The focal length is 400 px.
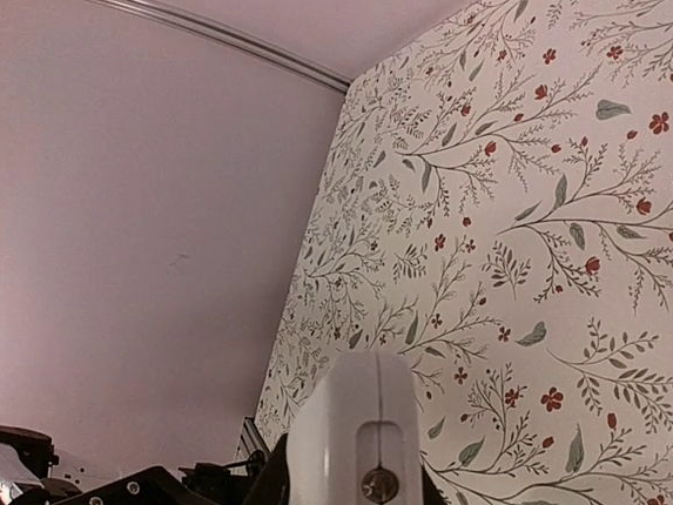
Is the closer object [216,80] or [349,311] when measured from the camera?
[349,311]

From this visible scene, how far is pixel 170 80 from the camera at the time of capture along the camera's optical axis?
0.680 m

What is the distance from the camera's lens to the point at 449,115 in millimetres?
428

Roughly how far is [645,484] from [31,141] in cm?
90.9

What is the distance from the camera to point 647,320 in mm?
185

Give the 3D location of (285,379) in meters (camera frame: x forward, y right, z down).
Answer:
(0.641, -0.084, 0.211)

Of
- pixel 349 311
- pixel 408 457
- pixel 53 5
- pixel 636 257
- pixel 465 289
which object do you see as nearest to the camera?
pixel 408 457

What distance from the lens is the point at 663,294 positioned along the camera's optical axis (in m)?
0.180

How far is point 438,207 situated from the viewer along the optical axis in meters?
0.407

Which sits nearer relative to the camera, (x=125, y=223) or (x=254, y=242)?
(x=125, y=223)

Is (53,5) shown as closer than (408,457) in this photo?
No

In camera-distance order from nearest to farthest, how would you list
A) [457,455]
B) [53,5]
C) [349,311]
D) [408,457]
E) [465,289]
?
1. [408,457]
2. [457,455]
3. [465,289]
4. [349,311]
5. [53,5]

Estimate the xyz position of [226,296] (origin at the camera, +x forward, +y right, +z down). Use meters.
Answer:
(0.745, -0.211, 0.084)

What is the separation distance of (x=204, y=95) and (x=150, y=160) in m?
0.164

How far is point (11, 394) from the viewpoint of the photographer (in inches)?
22.29

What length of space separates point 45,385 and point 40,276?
0.212m

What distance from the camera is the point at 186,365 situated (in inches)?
28.22

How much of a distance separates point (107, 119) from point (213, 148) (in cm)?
21.6

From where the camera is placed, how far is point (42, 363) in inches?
23.53

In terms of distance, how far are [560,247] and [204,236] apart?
0.620 m

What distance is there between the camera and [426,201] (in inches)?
16.83

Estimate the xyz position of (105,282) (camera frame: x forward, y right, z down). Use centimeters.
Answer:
(64.9, -42.2, 5.6)

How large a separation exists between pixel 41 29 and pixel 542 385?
3.103 feet
